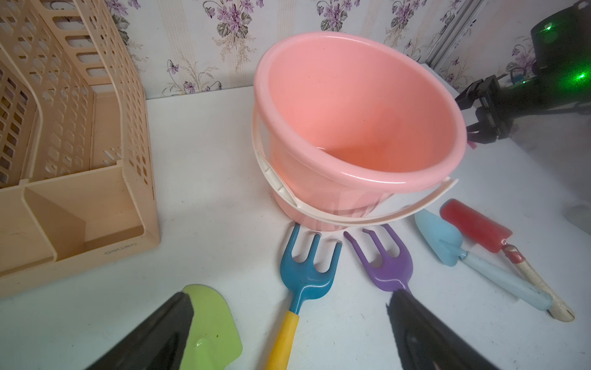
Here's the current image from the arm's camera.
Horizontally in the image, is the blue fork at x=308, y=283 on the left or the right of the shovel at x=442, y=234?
left
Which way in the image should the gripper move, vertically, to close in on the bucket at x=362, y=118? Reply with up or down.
up
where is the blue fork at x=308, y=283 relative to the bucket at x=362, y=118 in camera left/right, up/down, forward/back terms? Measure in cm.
8.8 left, then 21.1 down, then 6.2 back
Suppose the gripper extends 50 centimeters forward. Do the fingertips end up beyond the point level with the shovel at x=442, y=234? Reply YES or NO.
YES
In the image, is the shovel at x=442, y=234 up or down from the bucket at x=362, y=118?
down
